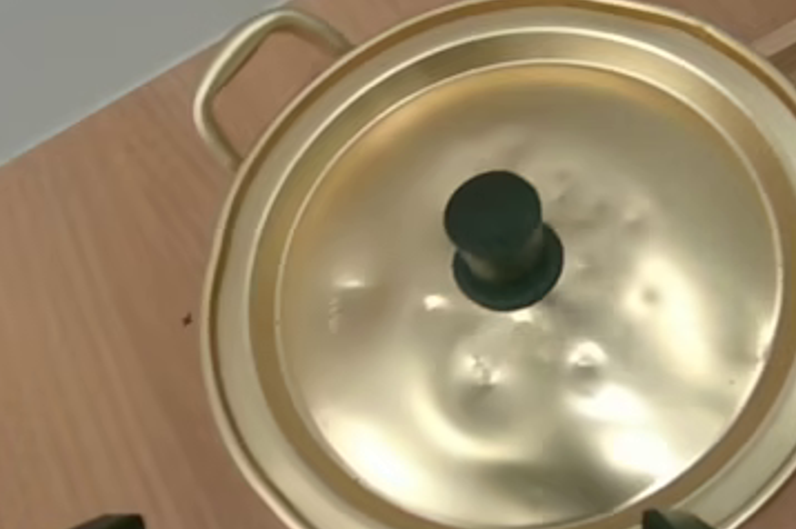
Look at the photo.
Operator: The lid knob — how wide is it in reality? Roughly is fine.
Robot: 23 millimeters
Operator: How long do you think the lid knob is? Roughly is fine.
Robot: 34 millimeters
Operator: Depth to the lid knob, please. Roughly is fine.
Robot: 198 millimeters
